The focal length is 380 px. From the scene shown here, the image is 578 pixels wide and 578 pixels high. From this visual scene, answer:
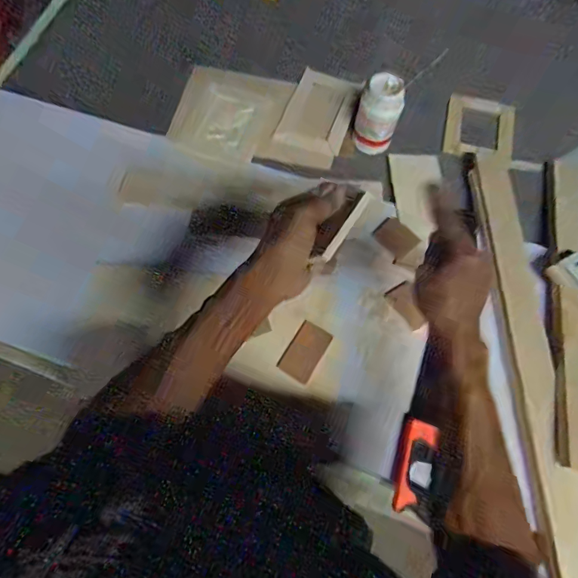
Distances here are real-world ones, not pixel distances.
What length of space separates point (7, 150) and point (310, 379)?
492 millimetres

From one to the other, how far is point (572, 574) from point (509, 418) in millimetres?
190

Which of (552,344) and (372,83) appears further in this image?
(372,83)

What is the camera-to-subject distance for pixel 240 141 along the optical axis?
0.710 m

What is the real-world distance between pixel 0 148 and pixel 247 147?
39.3 centimetres

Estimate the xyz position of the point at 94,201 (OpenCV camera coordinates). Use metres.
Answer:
(-0.298, -0.134, 0.580)

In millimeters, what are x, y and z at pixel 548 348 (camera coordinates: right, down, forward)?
(395, 91, 576)

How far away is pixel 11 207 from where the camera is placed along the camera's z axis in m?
0.479

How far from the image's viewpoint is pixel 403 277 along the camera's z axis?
2.127 ft

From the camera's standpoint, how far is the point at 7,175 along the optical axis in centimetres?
45.5

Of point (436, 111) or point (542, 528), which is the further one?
point (436, 111)

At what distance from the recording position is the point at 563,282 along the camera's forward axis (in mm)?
611

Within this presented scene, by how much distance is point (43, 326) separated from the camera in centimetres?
59.2

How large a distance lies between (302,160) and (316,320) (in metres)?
0.333

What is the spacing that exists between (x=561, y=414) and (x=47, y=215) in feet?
2.539

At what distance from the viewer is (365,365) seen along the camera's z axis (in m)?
0.594

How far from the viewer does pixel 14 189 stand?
0.471 metres

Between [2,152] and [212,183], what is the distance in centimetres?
32.8

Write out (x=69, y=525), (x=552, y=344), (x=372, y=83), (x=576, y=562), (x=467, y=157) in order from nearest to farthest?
(x=69, y=525), (x=576, y=562), (x=552, y=344), (x=372, y=83), (x=467, y=157)

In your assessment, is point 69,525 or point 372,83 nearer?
point 69,525

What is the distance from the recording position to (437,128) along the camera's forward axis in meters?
0.788

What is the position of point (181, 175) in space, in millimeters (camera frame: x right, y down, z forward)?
(-188, -199, 662)

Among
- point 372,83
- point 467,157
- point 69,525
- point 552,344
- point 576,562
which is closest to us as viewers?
point 69,525
